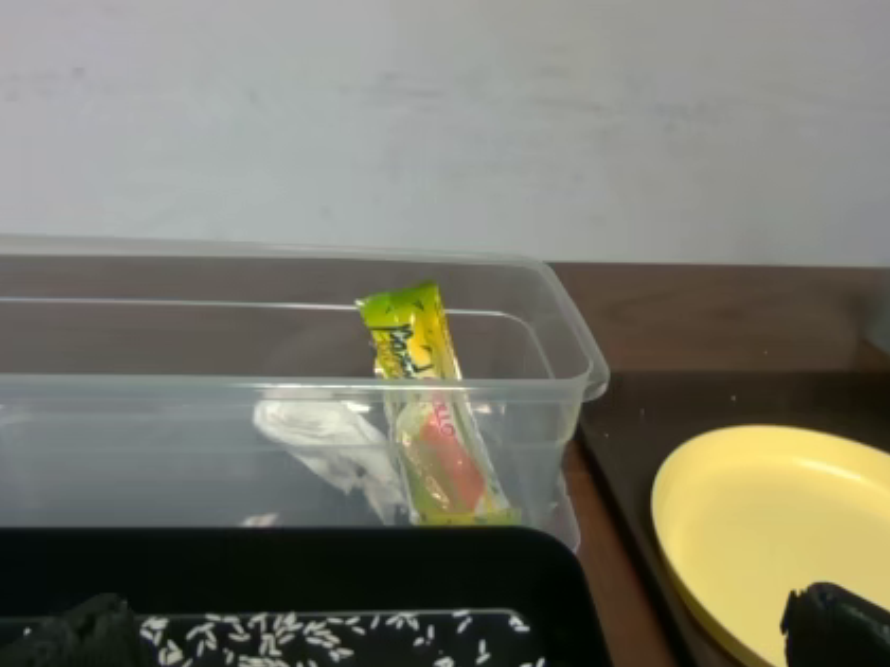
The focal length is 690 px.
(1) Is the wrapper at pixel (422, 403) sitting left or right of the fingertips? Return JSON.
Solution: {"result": "left"}
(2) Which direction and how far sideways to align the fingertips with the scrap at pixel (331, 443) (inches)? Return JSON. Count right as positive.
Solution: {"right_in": -1.9}
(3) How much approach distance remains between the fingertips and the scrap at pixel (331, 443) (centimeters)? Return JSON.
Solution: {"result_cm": 16.0}
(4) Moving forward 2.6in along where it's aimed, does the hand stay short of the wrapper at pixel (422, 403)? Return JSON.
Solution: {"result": true}
